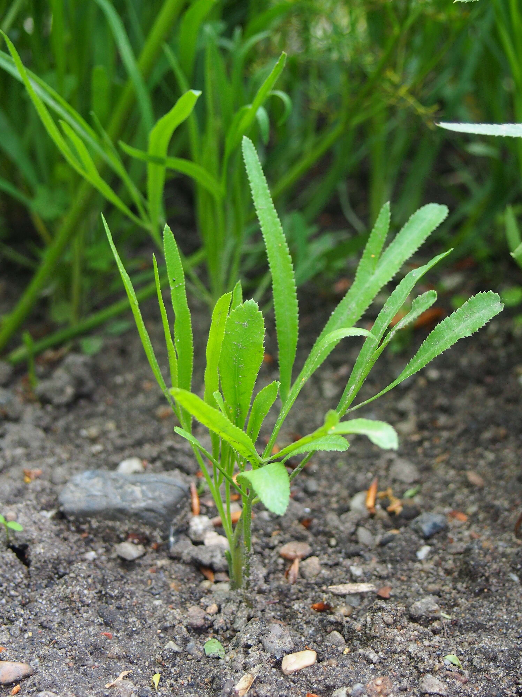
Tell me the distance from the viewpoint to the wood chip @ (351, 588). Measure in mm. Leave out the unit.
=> 321
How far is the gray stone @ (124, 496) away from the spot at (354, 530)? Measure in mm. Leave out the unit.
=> 84
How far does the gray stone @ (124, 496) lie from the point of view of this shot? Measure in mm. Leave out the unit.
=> 339
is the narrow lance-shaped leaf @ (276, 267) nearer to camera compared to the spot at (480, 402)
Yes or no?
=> yes
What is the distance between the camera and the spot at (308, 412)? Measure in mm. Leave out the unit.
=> 417
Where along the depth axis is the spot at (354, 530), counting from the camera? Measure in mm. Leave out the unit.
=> 350
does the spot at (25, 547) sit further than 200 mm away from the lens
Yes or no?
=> yes
